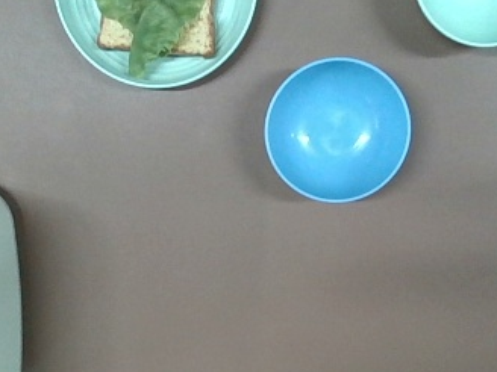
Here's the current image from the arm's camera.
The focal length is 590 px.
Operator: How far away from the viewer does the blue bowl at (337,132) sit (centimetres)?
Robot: About 58.3 centimetres
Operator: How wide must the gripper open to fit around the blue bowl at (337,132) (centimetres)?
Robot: About 13.8 centimetres
